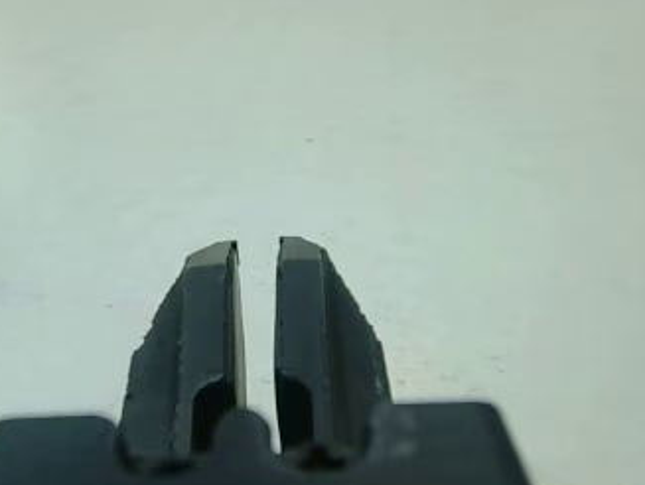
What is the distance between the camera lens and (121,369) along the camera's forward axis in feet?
0.524

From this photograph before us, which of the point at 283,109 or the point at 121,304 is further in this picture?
the point at 283,109

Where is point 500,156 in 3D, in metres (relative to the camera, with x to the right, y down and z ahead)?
(0.084, -0.041, 0.294)

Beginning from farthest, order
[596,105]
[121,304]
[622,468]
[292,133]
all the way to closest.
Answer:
[596,105] → [292,133] → [121,304] → [622,468]

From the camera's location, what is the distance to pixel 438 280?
0.208 meters

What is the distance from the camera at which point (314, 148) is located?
288mm

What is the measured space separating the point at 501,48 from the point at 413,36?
0.064 metres

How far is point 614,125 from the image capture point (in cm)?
33.3

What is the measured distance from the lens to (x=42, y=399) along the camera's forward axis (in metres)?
0.148

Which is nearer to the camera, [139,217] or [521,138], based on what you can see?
[139,217]

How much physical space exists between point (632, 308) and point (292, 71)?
0.821 ft

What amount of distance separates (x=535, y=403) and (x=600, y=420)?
0.016 m

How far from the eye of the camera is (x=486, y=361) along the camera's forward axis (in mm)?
176

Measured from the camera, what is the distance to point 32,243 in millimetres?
207

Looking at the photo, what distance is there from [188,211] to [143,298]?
56 mm

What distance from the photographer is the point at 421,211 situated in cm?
24.6

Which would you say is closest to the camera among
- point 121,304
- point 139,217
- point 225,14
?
point 121,304

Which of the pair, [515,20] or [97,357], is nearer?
[97,357]

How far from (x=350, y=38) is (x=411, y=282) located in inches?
11.50

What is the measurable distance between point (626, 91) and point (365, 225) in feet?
0.764

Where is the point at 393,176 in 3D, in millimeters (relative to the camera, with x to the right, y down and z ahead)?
(31, -29, 270)

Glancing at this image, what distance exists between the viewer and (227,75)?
0.370 meters

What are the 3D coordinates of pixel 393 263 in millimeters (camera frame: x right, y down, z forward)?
(25, 8, 214)
